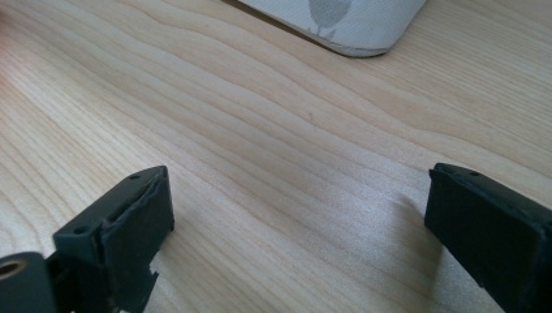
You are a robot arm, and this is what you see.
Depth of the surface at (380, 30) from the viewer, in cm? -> ~11.9 centimetres
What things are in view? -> Gripper jaws, a tabletop, and part of a pale object with a grey print
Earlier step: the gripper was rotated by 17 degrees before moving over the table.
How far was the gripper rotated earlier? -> The gripper was rotated by 17 degrees.
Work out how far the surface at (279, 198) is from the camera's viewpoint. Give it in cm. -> ~10.3 centimetres
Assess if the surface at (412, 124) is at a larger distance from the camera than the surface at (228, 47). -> No
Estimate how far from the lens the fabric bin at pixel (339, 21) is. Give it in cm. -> ~12.0 centimetres
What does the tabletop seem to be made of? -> Light wood or wood laminate
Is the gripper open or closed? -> Open
